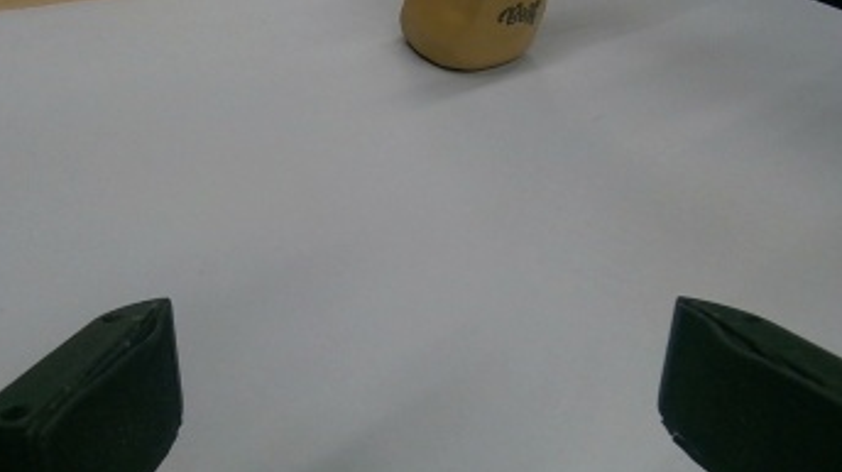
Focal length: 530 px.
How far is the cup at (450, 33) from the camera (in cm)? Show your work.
Physical size ≈ 7.8 cm
Opposite edges: (402, 33), (534, 33)
Size in pixels = 534 - 402 = 132 px
Distance from the camera = focal length · physical size / size in pixels = 530 · 7.8 / 132 = 31.3 cm
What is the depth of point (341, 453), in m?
0.151
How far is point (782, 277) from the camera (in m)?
0.220
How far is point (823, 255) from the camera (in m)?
0.233
